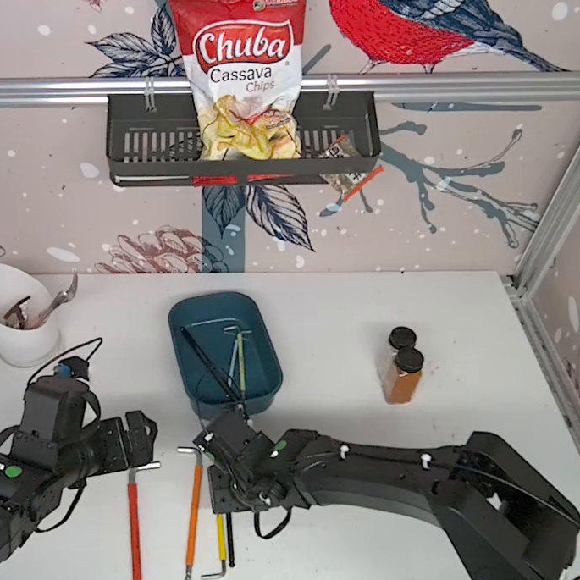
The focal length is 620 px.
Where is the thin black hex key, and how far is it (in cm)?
(228, 390), 106.2 cm
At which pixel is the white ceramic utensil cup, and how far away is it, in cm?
(15, 304), 104.9 cm
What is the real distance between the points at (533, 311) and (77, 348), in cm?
101.0
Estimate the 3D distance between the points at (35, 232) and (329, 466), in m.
0.801
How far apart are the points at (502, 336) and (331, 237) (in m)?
0.371
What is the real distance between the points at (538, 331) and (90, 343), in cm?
96.7
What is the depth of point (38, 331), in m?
1.046
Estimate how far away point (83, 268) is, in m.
1.261
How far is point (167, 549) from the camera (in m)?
0.890
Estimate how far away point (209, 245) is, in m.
1.230
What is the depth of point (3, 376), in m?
1.098
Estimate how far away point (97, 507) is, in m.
0.933
